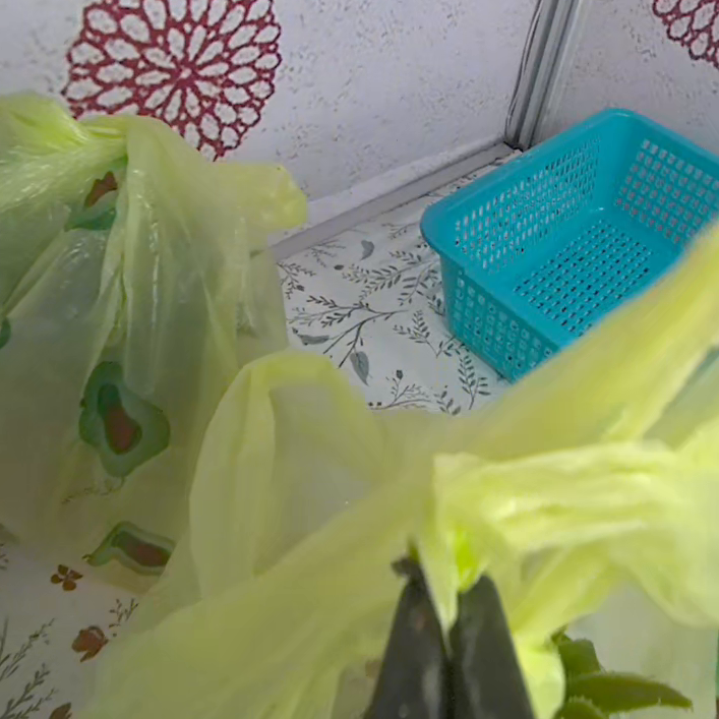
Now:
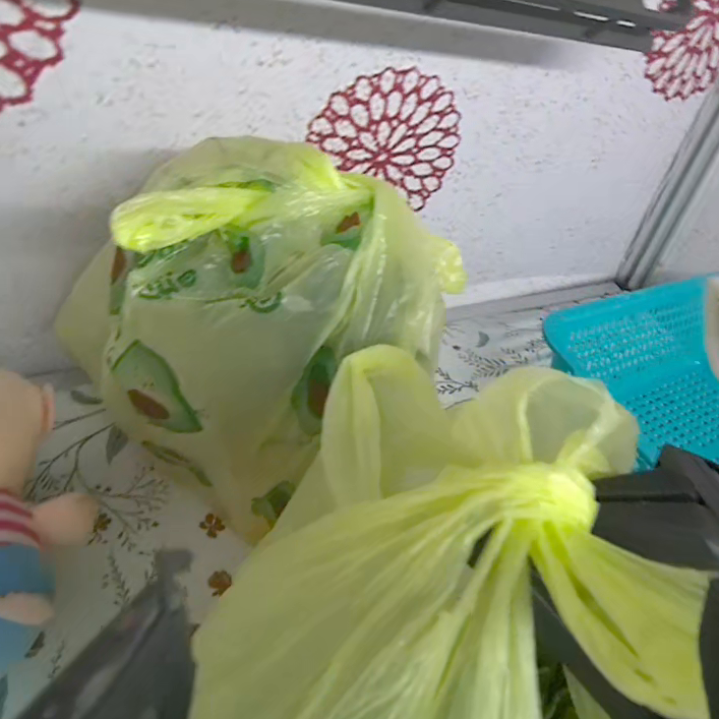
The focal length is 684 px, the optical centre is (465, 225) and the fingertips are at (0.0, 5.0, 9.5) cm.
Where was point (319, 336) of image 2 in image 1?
[90, 354]
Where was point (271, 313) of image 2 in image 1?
out of view
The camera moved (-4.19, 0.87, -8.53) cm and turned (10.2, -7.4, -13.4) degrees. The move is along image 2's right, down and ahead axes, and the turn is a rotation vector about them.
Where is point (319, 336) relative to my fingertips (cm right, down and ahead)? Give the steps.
Match in image 1: (90, 354)
Lens distortion: small
Without the rotation = (90, 354) rotated by (-10.2, 7.4, 13.4) degrees = (153, 392)
Disparity in x = 153 − 319 = -166 px
Pixels from centre = 153 − 465 = -312 px
Depth = (focal length × move right − pixels from centre × move ahead) / disparity = (684 × (-4.19) − (-312) × (-8.53)) / (-166) = (-2865.96 − 2661.36) / (-166) = -5527.32 / (-166) = 33.3 cm
Right of the camera ≈ -7.1 cm
Down from the camera ≈ 5.0 cm
From the fingertips = (right, down, depth) − fingertips = (-7.1, 5.0, 33.3) − (0.0, 5.0, 9.5) = (-7.1, 0.0, 23.8) cm
Is that point where the fingertips would close? no
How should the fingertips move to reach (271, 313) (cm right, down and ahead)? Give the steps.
Match in image 1: out of view, so can't triangulate
Depth by eye ≈ 33.4 cm
Right of the camera ≈ -9.5 cm
Down from the camera ≈ 4.0 cm
From the fingertips = (right, down, depth) − fingertips = (-9.5, 4.0, 33.4) − (0.0, 5.0, 9.5) = (-9.5, -1.0, 23.9) cm
Is that point where the fingertips would close? no
